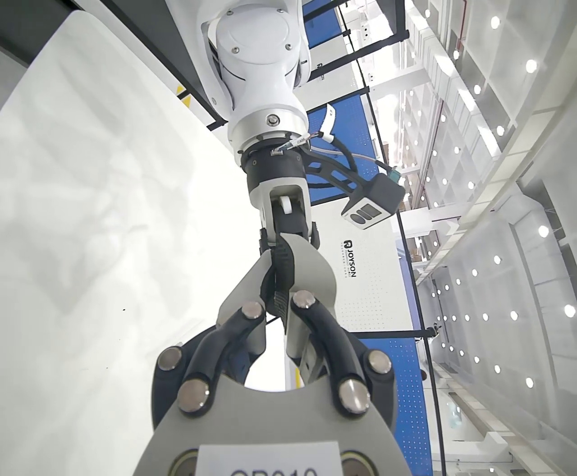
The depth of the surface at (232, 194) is 48.0cm.
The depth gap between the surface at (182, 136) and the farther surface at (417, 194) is 553.3cm.
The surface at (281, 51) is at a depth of 21.7cm.
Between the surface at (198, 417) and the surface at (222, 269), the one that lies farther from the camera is the surface at (222, 269).
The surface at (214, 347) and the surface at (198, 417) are 1.9cm apart.
